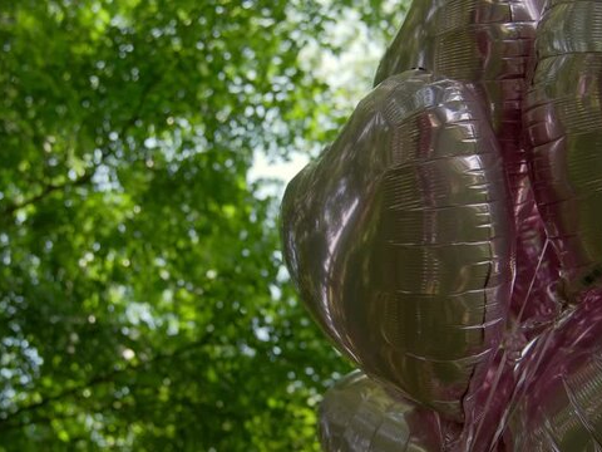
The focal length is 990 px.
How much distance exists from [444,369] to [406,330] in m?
0.07

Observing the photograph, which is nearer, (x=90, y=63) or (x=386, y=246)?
(x=386, y=246)

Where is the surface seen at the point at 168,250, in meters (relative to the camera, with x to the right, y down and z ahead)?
(-0.48, 0.09, 3.65)

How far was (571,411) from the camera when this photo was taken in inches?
41.4

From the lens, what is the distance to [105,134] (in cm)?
357

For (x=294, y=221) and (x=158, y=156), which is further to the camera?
(x=158, y=156)

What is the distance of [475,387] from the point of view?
1157 millimetres

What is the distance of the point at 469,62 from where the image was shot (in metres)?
1.25

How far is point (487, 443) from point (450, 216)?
315mm

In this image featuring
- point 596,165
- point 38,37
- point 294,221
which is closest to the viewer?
point 596,165

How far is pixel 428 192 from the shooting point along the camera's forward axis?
1.08 metres

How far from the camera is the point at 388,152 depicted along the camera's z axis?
1.10 metres

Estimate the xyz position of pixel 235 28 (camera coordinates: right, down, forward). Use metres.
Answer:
(-0.24, -0.73, 3.67)

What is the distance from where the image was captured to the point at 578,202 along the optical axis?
1054 millimetres

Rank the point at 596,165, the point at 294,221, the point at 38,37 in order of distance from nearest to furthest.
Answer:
the point at 596,165 → the point at 294,221 → the point at 38,37

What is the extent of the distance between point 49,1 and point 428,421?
282 cm

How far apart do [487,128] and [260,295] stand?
2.43m

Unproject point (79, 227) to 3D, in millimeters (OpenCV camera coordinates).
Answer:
(-815, 7, 3695)

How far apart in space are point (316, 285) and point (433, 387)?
191 millimetres

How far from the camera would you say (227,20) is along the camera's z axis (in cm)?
360

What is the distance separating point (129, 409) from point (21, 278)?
1.92 ft

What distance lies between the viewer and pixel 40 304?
3264mm

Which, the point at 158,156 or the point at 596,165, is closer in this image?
the point at 596,165
